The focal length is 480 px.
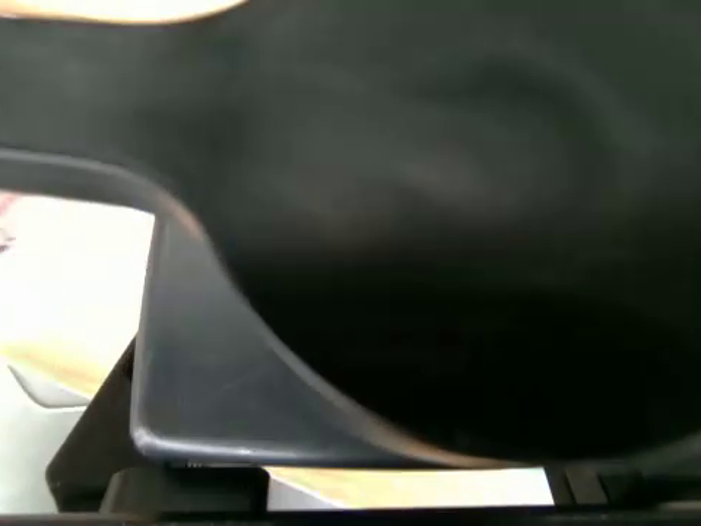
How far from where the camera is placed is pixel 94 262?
0.485 meters

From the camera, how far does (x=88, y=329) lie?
465 millimetres

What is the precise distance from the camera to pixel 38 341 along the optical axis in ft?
1.506

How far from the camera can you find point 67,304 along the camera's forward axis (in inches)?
18.48

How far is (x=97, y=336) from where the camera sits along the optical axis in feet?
1.518

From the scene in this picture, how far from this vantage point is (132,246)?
49.0cm
